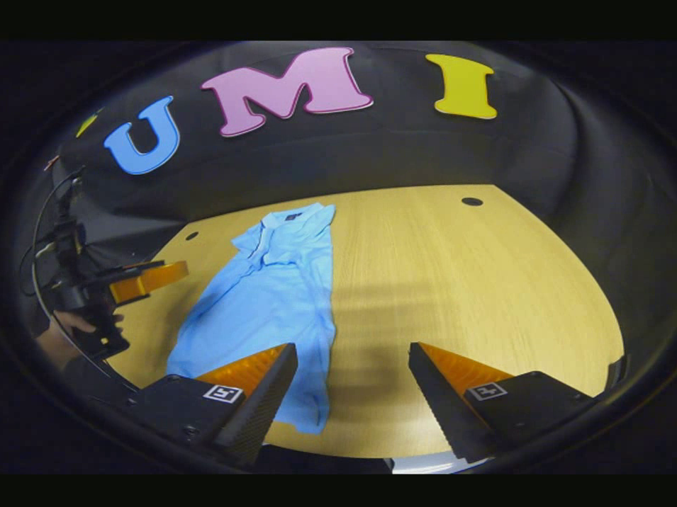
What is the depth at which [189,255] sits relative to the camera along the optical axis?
1.838ft

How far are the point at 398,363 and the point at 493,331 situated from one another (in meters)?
0.138

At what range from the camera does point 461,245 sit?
389mm

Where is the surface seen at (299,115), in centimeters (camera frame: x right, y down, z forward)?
(-9.6, -37.0, 43.4)

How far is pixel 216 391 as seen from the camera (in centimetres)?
6.6

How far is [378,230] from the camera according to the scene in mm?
478

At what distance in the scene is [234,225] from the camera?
64.7cm

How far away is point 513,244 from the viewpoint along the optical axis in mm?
357

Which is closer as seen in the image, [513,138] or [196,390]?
[196,390]

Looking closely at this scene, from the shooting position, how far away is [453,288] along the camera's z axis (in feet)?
1.020

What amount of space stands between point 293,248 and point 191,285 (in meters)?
0.268

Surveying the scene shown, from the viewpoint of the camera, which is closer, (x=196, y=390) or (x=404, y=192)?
(x=196, y=390)

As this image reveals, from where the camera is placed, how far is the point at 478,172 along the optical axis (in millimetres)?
557

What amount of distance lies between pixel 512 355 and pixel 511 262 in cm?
20.7

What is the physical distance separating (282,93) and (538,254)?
67.1 cm

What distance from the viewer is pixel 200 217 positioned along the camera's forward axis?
2.338 feet

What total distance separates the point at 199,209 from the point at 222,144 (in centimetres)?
30.7

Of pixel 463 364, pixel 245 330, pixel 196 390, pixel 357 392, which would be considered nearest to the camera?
pixel 196 390

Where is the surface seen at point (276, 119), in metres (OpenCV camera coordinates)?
(-0.154, -0.366, 0.440)

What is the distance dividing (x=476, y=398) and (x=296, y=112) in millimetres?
595

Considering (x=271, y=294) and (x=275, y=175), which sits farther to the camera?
(x=275, y=175)

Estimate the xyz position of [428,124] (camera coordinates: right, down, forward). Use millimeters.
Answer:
(219, -370, 446)

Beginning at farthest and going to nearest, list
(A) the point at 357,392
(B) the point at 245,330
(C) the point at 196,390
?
1. (B) the point at 245,330
2. (A) the point at 357,392
3. (C) the point at 196,390
